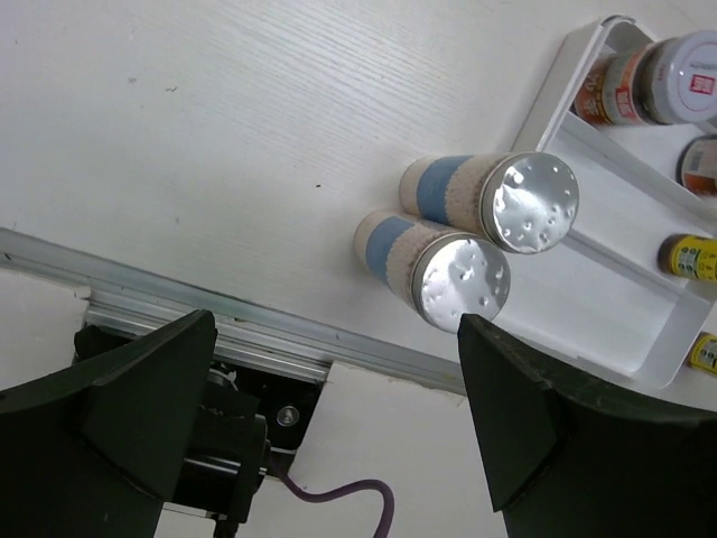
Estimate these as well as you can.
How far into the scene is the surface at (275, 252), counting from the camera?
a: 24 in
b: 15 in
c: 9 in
b
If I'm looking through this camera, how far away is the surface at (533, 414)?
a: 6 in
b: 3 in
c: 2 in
b
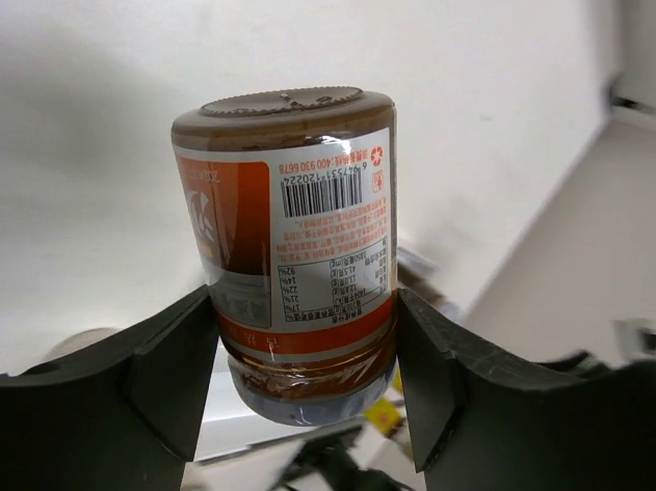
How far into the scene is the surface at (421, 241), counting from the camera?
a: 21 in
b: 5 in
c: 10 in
a
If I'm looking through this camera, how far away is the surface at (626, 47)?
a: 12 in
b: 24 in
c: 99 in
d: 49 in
b
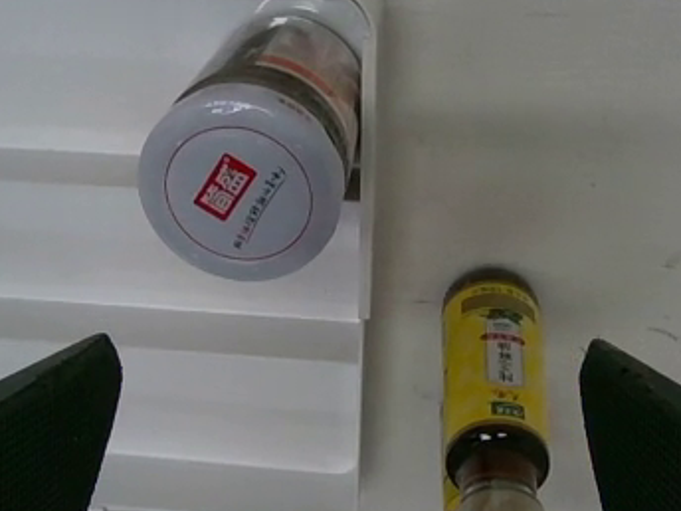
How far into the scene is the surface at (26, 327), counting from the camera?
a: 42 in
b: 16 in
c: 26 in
b
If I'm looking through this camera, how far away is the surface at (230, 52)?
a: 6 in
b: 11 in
b
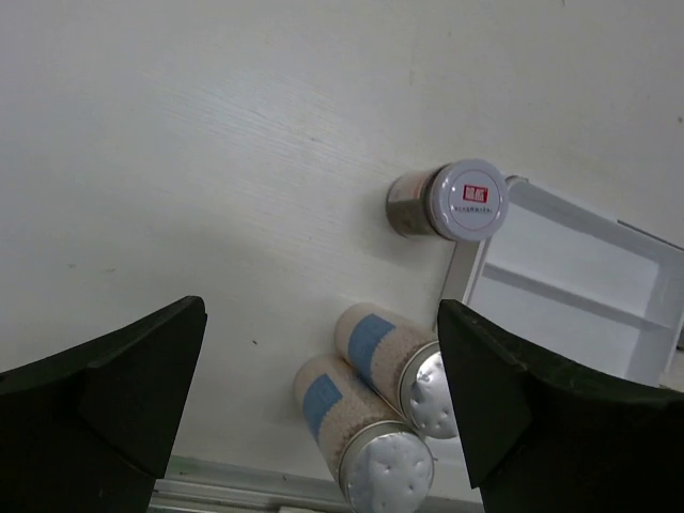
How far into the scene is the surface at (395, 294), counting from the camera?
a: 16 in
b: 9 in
a
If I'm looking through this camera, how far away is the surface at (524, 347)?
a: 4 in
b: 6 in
a
